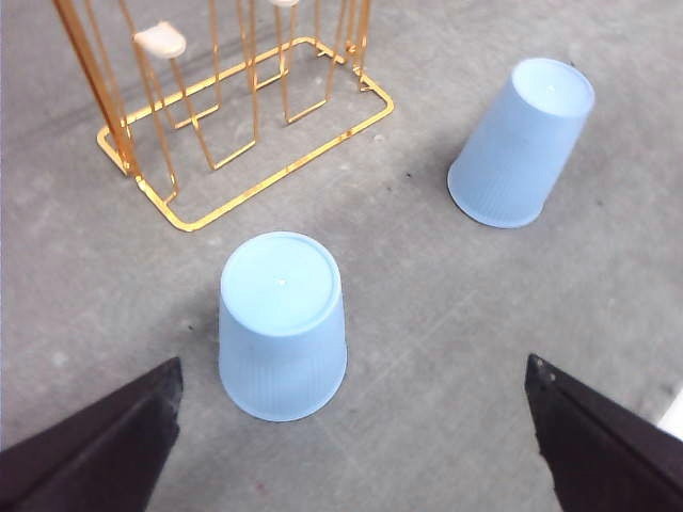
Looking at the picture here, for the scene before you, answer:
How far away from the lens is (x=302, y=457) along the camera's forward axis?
0.965 ft

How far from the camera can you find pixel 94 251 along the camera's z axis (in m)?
0.351

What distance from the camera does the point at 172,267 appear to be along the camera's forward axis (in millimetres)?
351

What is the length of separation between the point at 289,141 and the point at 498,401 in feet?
0.886

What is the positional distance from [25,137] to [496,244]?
15.52 inches

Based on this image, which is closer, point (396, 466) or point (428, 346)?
point (396, 466)

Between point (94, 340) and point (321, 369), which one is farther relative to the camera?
point (94, 340)

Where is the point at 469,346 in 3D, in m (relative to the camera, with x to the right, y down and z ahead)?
(0.080, 0.064, 0.343)

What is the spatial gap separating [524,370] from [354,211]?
174mm

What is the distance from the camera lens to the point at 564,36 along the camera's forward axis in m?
0.548

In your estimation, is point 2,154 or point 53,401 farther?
point 2,154

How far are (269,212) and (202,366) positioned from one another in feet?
0.426

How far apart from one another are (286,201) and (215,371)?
0.147m

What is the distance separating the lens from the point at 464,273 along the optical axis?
14.72 inches

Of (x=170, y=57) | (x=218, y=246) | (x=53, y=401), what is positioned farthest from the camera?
(x=218, y=246)

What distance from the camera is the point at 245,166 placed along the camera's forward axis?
40.6 cm

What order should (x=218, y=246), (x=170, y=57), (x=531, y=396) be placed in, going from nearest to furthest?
(x=531, y=396)
(x=170, y=57)
(x=218, y=246)

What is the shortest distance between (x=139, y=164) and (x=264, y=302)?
23.5 centimetres

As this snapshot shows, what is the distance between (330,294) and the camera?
232 millimetres

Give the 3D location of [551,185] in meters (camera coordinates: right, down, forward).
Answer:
(0.153, -0.055, 0.380)

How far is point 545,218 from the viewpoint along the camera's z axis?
410mm

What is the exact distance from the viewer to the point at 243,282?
0.230m

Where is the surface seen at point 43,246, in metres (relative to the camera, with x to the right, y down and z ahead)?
(-0.223, -0.006, 0.349)
